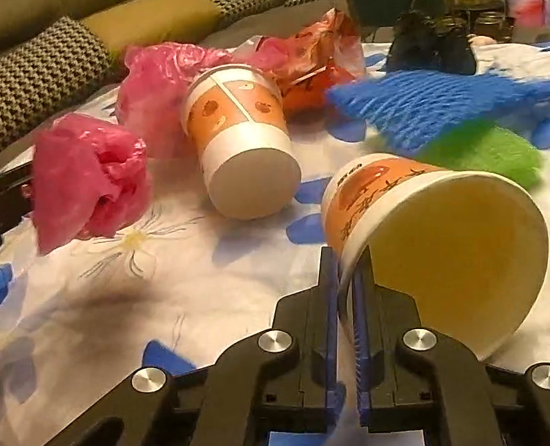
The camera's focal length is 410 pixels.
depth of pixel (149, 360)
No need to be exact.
18 centimeters from the camera.
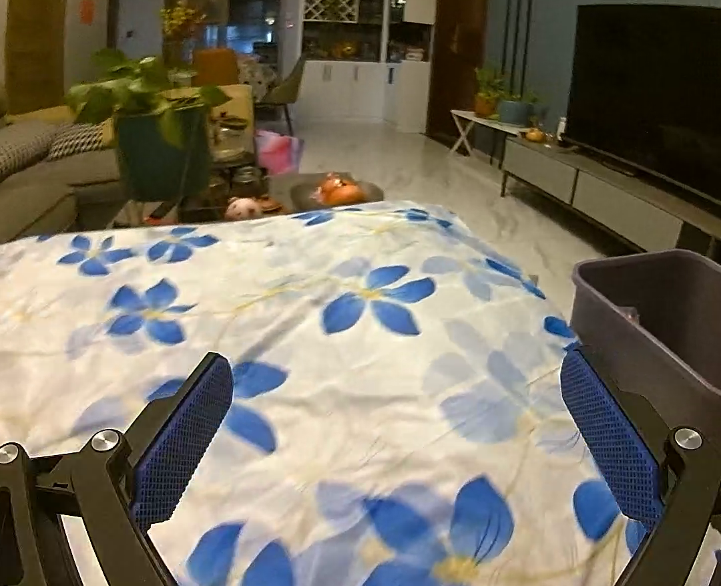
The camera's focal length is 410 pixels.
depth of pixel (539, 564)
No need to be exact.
16 centimeters from the camera.
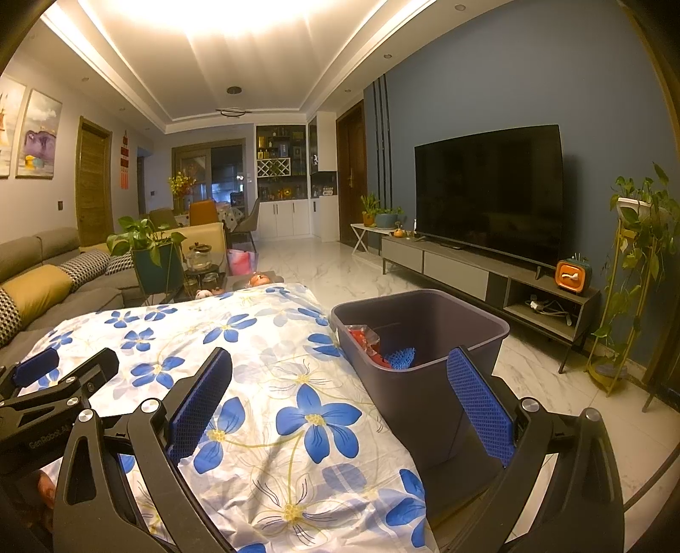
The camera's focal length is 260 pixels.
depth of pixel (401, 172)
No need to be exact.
270 centimeters from the camera.
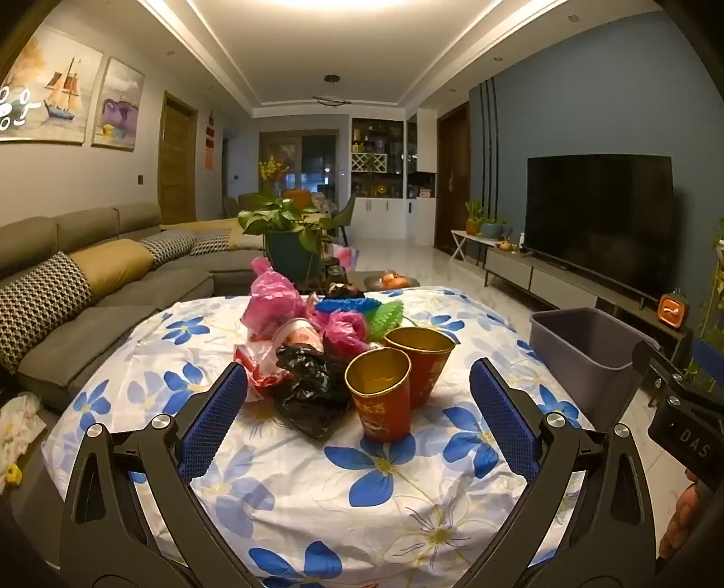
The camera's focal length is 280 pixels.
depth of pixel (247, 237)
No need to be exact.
204 centimeters from the camera.
